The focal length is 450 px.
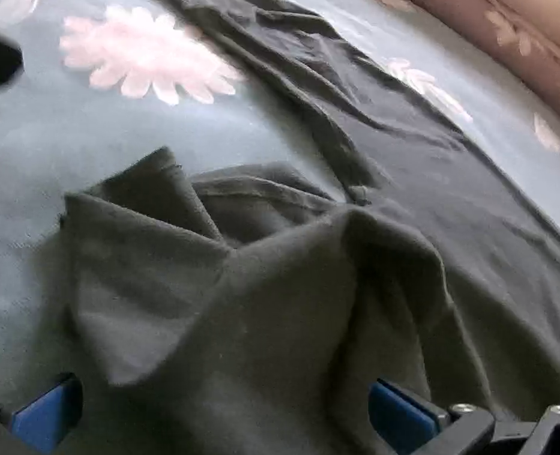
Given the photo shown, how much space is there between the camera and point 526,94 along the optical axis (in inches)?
28.26

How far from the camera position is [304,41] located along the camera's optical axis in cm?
41.5

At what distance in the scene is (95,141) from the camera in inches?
8.81

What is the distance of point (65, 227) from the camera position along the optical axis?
0.587ft

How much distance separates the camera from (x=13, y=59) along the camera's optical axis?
4.06 inches

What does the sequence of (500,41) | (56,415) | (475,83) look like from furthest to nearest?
(500,41), (475,83), (56,415)

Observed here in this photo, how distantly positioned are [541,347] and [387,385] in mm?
172

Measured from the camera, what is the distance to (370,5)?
0.634m

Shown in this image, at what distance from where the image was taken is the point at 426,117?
1.332 ft

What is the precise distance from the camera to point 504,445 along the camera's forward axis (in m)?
0.079

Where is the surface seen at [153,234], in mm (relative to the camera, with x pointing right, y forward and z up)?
(-42, 146, -2)

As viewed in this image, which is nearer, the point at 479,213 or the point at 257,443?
the point at 257,443

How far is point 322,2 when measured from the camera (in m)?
0.541

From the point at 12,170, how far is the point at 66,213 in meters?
0.048

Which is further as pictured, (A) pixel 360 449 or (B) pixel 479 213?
(B) pixel 479 213

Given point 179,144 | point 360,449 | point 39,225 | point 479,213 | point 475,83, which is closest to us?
point 360,449

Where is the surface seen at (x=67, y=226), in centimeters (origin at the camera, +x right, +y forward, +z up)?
(-9.1, 17.7, 0.2)

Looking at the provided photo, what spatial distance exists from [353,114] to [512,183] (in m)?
0.175

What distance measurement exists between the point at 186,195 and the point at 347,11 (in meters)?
0.504

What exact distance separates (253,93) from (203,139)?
0.253ft

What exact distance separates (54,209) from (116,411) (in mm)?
99

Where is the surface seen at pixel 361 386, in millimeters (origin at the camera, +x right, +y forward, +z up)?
(33, 167, -62)

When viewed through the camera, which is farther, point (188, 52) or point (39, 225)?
point (188, 52)
